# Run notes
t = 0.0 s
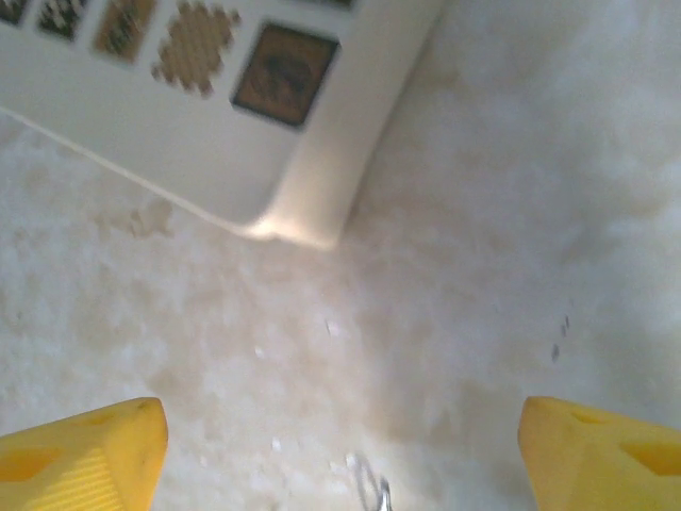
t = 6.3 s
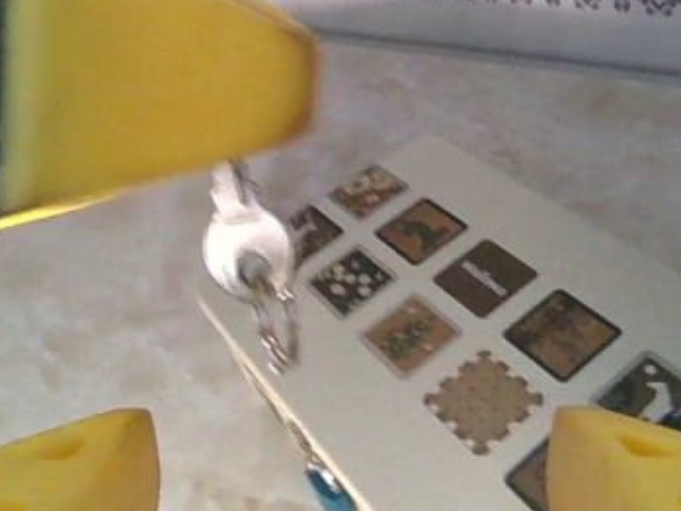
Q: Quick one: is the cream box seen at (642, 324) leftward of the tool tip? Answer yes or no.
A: No
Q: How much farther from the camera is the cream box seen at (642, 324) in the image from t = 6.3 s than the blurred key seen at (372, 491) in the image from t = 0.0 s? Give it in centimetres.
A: 12 centimeters
